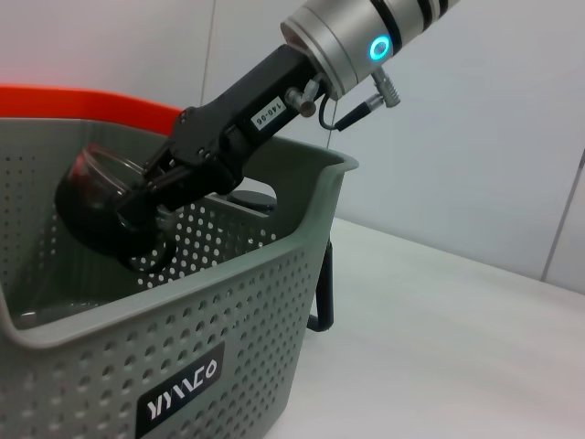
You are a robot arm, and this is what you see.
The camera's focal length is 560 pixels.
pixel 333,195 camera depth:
0.338 m.
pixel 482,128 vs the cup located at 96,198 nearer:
The cup located at 96,198.
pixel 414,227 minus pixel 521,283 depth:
0.130 m.
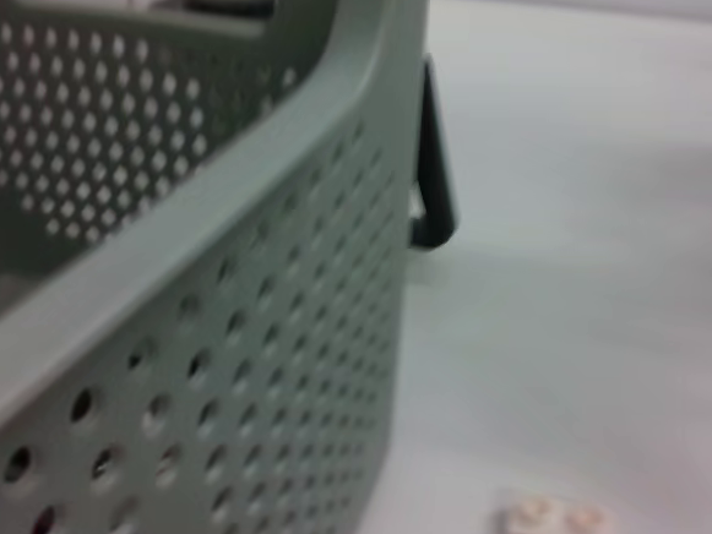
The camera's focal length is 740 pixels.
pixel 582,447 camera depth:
0.266 m.
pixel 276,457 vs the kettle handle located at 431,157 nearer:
Pixel 276,457.
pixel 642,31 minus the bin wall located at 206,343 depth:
0.518 m.
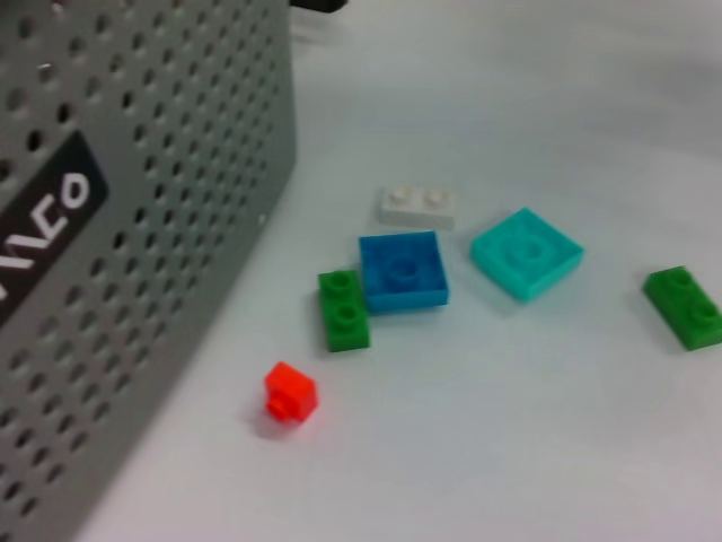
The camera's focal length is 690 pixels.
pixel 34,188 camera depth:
0.149 m.
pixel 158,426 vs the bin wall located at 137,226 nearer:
The bin wall located at 137,226.
